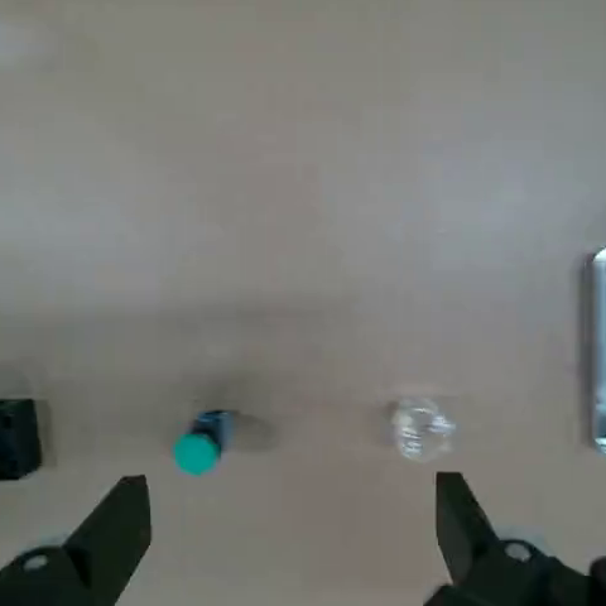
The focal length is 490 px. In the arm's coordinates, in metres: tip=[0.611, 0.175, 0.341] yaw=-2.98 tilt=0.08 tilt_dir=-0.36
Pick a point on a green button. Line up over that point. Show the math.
Green button: pixel (198, 447)
Going straight down, the gripper lands at: (340, 333)
Offset right in the picture ≈ -0.122 m
Offset up in the picture ≈ -0.092 m
Picture right, in the arm's axes = (cos(yaw), sin(yaw)) = (cos(-2.98), sin(-2.98)) = (-0.987, -0.161)
Picture up, in the arm's axes = (-sin(yaw), cos(yaw)) = (0.161, -0.987)
Move = offset right * picture right + offset up * picture up = -0.122 * (-0.987, -0.161) + (-0.092) * (0.161, -0.987) = (0.106, 0.110) m
Goal = tip + move = (0.611, 0.175) + (0.106, 0.110) = (0.717, 0.285) m
Distance to move = sqrt(0.106^2 + 0.110^2) = 0.153 m
Lined up already (within 0.02 m)? 0.153 >= 0.02, so no
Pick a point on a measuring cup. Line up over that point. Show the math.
Measuring cup: pixel (421, 427)
Going straight down, the gripper lands at: (340, 333)
Offset right in the picture ≈ 0.082 m
Offset up in the picture ≈ -0.095 m
Picture right, in the arm's axes = (cos(yaw), sin(yaw)) = (cos(-2.98), sin(-2.98)) = (-0.987, -0.161)
Picture up, in the arm's axes = (-sin(yaw), cos(yaw)) = (0.161, -0.987)
Move = offset right * picture right + offset up * picture up = 0.082 * (-0.987, -0.161) + (-0.095) * (0.161, -0.987) = (-0.096, 0.081) m
Goal = tip + move = (0.611, 0.175) + (-0.096, 0.081) = (0.515, 0.256) m
Distance to move = sqrt((-0.096)^2 + 0.081^2) = 0.126 m
Lined up already (within 0.02 m)? 0.126 >= 0.02, so no
